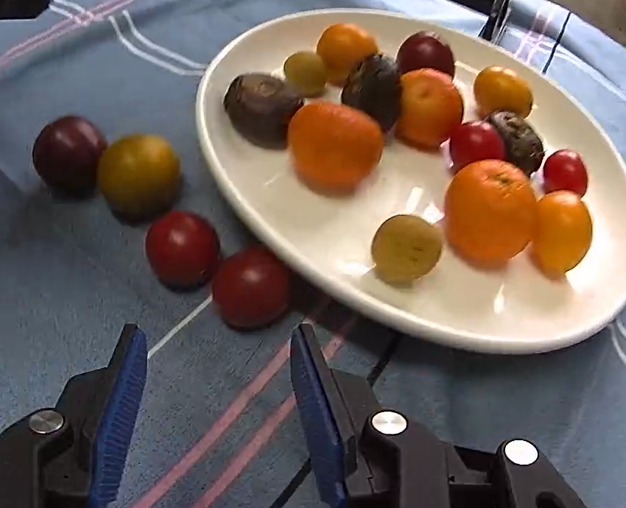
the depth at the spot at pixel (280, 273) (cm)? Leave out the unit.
16.7
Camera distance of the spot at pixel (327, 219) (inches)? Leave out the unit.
8.1
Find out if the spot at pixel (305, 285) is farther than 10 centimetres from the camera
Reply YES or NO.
YES.
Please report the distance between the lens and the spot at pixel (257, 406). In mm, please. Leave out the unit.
158
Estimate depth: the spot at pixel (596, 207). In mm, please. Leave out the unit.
233
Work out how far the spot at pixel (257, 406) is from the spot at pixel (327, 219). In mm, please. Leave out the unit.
90
